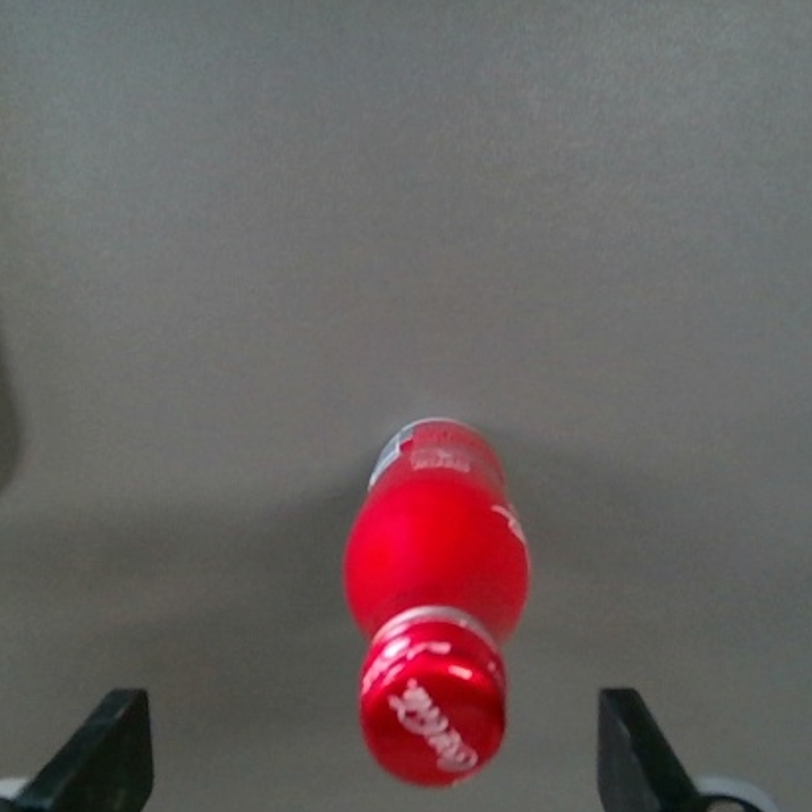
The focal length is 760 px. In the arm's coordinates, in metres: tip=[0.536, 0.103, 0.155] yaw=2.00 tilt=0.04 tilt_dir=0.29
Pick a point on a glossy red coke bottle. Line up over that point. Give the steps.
Glossy red coke bottle: at (437, 554)
Spot straight below the gripper: (366, 702)
Error right in the picture ~ 0.015 m
Error up in the picture ~ 0.023 m
Picture right, in the arm's axes = (cos(yaw), sin(yaw)) = (cos(2.00), sin(2.00)) = (-0.416, 0.909)
Picture up, in the arm's axes = (-sin(yaw), cos(yaw)) = (-0.909, -0.416)
Move = error right * picture right + error up * picture up = 0.015 * (-0.416, 0.909) + 0.023 * (-0.909, -0.416) = (-0.027, 0.004) m
Goal = tip + move = (0.536, 0.103) + (-0.027, 0.004) = (0.509, 0.107) m
Distance to move = sqrt((-0.027)**2 + 0.004**2) = 0.027 m
Already lined up (within 0.02 m)? 0.027 >= 0.02, so no
